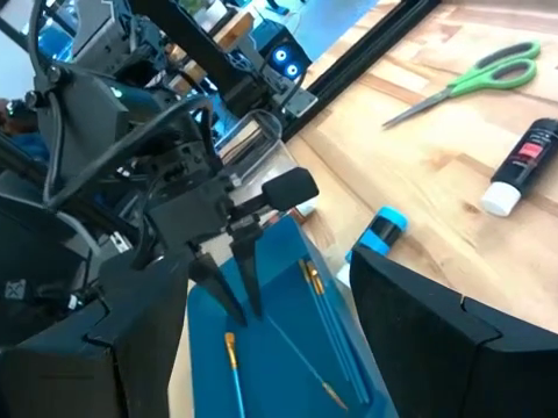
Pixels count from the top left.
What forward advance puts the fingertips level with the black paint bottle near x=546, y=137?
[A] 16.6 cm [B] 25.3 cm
B
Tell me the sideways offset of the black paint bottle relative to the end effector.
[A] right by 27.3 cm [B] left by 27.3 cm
A
